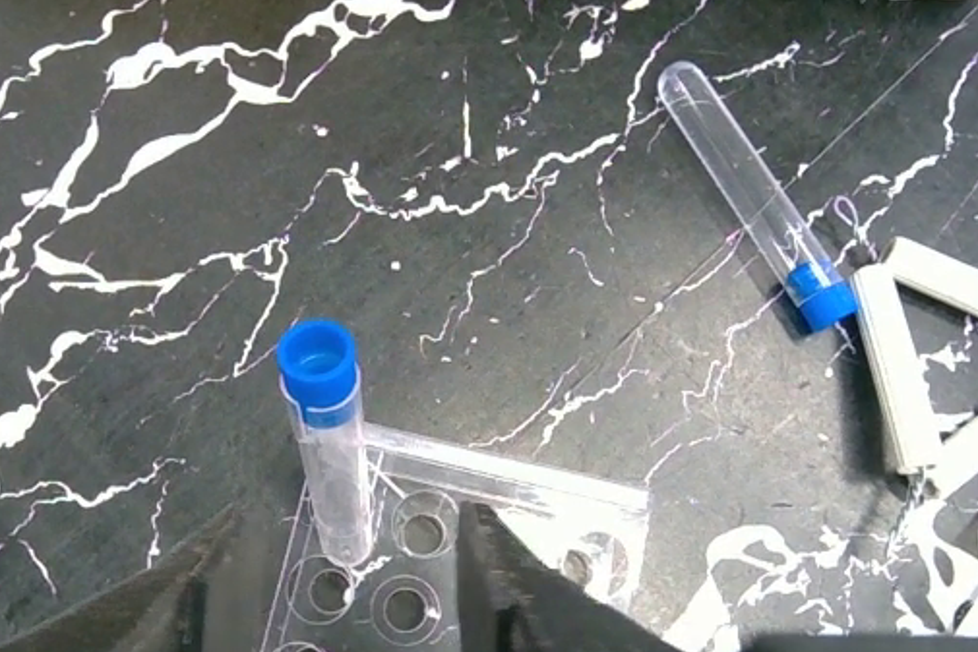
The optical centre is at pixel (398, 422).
Query: Starting at the gripper's fingertips, how far do you go along each camera axis (x forward, y right, z down) to get to the small blue-capped tube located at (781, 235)? Answer in inches as x, y, z.
Result: (2.9, 4.3, -2.7)
